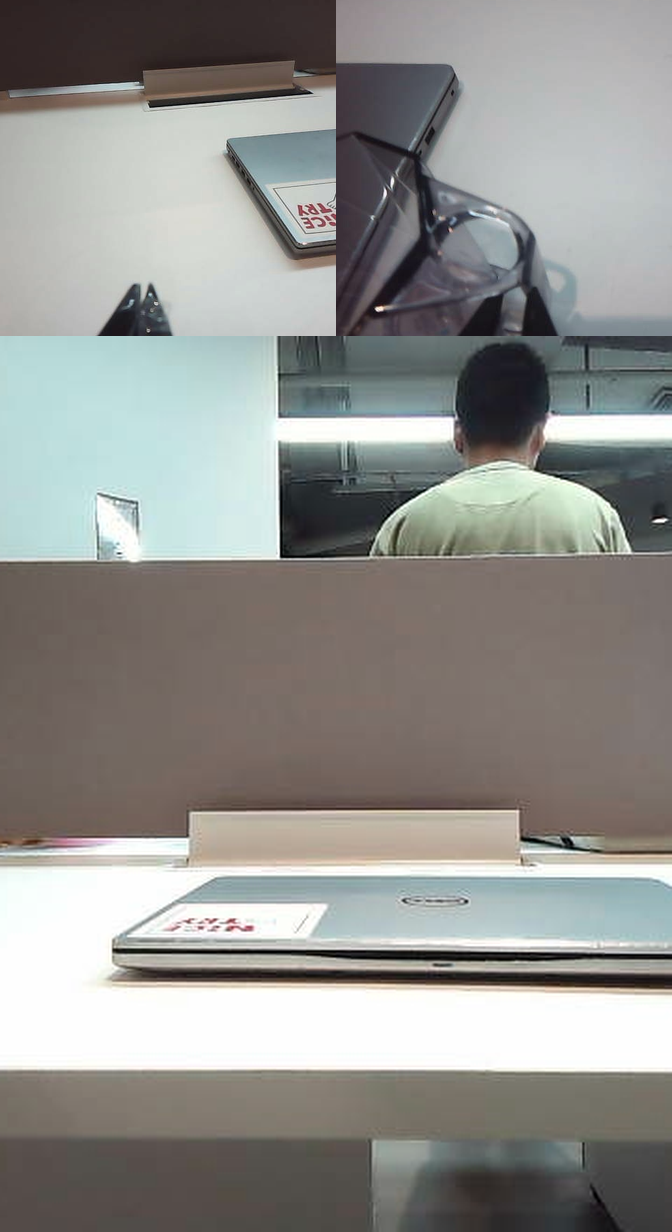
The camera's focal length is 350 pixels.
How far in the gripper's pointing direction does the laptop at [377, 97] lie beyond the fingertips?
1) 7.7 in 2) 16.7 in
-> 1
Should you shift left or right to be lined up with the laptop at [377, 97]?
1) left 2) right
-> 1
